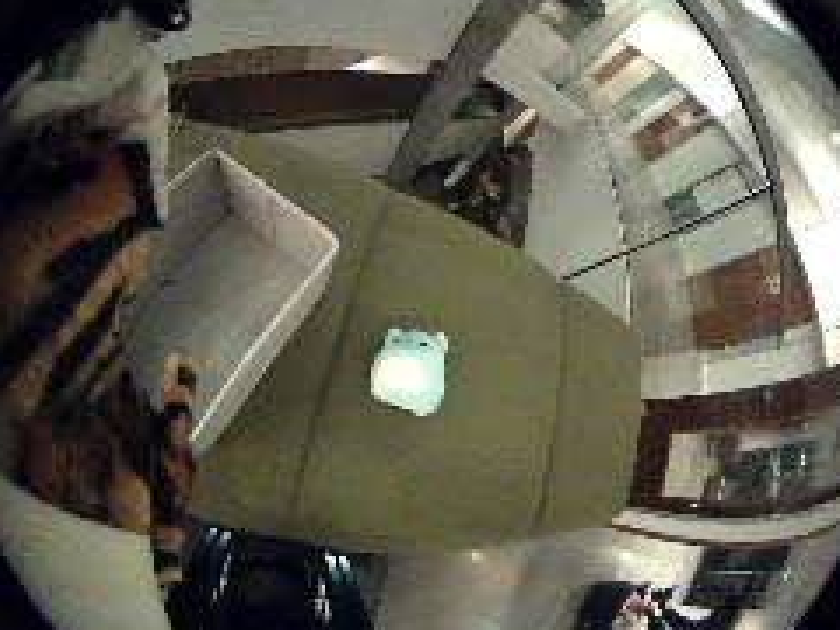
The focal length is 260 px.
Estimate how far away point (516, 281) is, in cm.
65.8
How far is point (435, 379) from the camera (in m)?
0.383
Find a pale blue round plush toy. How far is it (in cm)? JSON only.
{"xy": [411, 365], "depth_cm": 38.0}
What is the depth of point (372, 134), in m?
3.689
